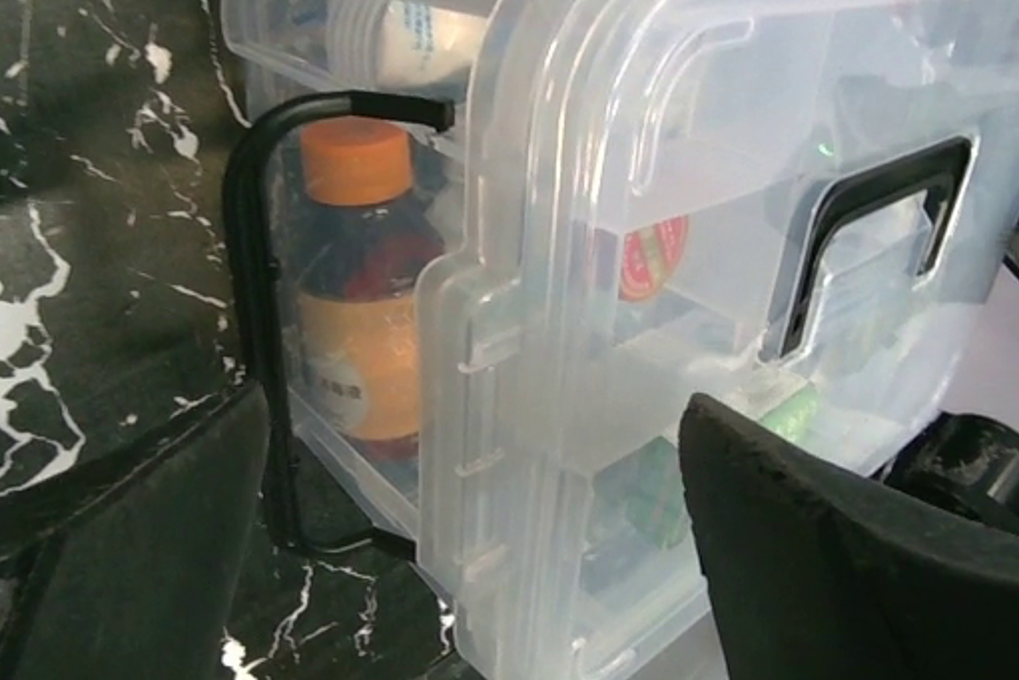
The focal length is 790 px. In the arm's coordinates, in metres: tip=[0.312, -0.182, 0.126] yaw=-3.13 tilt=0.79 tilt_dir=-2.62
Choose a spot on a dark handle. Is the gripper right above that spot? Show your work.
Dark handle: pixel (934, 170)
Going straight down, the gripper lands at: (468, 403)
Gap right in the picture: about 0.123 m
Gap up in the picture: about 0.026 m
Picture right, in the arm's axes = (cos(yaw), sin(yaw)) = (cos(-3.13), sin(-3.13)) = (-1.000, -0.012)
Picture up, in the arm's axes = (-sin(yaw), cos(yaw)) = (0.012, -1.000)
Move = gap right * picture right + gap up * picture up = 0.123 * (-1.000, -0.012) + 0.026 * (0.012, -1.000) = (-0.123, -0.027) m
Goal = tip + move = (0.312, -0.182) + (-0.123, -0.027) = (0.189, -0.209) m
Distance to move = sqrt((-0.123)^2 + (-0.027)^2) = 0.126 m
Lined up (within 0.02 m)? 0.126 >= 0.02, so no
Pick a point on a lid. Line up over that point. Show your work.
Lid: pixel (357, 164)
Going straight down, the gripper lands at: (468, 403)
Gap right in the picture: about 0.021 m (measured parallel to the ground, though from here the point appears left of the landing spot)
Gap up in the picture: about 0.026 m
Picture right, in the arm's axes = (cos(yaw), sin(yaw)) = (cos(-3.13), sin(-3.13)) = (-1.000, -0.012)
Picture up, in the arm's axes = (-sin(yaw), cos(yaw)) = (0.012, -1.000)
Move = gap right * picture right + gap up * picture up = 0.021 * (-1.000, -0.012) + 0.026 * (0.012, -1.000) = (-0.021, -0.026) m
Goal = tip + move = (0.312, -0.182) + (-0.021, -0.026) = (0.291, -0.208) m
Distance to move = sqrt((-0.021)^2 + (-0.026)^2) = 0.033 m
Already lined up (within 0.02 m)? 0.033 >= 0.02, so no
